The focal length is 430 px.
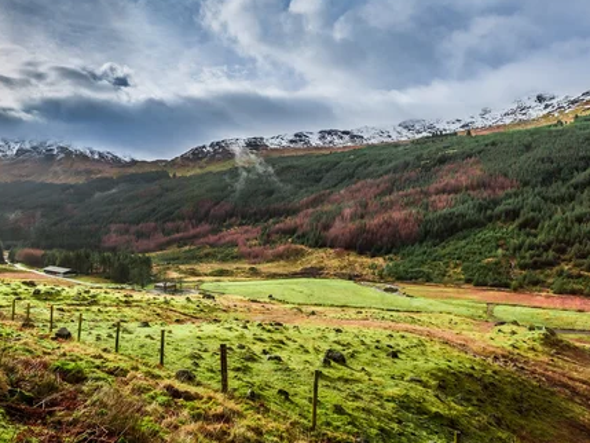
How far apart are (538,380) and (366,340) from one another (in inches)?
474

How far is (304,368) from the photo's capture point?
23058mm

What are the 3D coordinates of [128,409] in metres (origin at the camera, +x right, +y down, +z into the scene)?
(-4.17, 4.70, 10.61)

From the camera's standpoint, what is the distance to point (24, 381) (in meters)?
11.9

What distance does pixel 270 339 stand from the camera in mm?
29924

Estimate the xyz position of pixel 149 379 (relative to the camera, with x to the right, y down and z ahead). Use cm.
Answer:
(-534, 577, 1553)

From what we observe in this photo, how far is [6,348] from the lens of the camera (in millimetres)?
14364

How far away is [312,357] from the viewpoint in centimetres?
2618

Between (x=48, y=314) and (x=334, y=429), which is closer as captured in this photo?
(x=334, y=429)

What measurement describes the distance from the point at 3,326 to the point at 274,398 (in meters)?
14.5

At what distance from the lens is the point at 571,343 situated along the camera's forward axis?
156 ft

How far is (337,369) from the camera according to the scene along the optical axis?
24201 millimetres

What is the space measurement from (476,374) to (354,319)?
24.4 m

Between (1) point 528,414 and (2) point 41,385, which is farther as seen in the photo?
(1) point 528,414

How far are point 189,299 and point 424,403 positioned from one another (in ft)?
145

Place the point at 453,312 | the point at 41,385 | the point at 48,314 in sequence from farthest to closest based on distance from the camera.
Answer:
the point at 453,312 > the point at 48,314 > the point at 41,385

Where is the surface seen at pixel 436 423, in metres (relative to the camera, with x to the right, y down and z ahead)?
(6.13, 8.81, 19.29)

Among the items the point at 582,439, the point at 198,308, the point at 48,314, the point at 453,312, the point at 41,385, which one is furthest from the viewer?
the point at 453,312

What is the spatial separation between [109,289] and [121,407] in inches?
2401

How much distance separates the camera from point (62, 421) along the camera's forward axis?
1012 cm

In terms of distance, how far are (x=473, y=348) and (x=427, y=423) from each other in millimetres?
22240

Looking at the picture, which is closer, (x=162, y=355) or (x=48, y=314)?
(x=162, y=355)

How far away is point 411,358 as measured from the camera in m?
29.7
